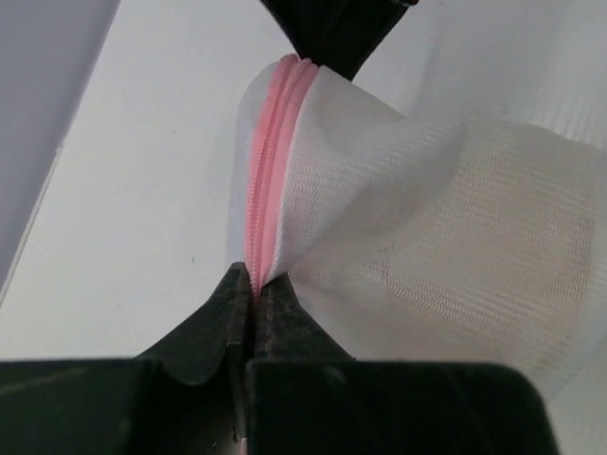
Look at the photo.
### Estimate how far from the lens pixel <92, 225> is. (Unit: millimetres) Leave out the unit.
501

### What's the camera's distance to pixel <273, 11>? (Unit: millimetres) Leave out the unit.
208

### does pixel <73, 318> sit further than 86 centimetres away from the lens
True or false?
false

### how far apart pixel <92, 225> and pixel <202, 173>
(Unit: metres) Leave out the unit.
0.160

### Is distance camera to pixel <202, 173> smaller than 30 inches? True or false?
true

